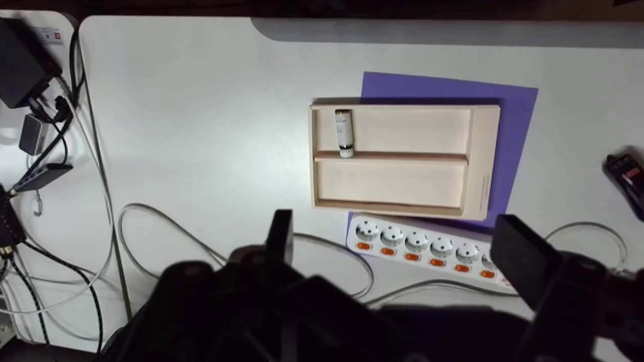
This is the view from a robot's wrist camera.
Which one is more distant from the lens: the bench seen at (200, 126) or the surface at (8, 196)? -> the surface at (8, 196)
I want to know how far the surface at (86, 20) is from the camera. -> 63.7 centimeters
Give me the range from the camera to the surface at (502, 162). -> 59.3 centimeters
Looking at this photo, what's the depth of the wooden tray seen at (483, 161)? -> 58.4 centimeters
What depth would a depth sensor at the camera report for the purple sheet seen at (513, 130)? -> 57.4 centimeters
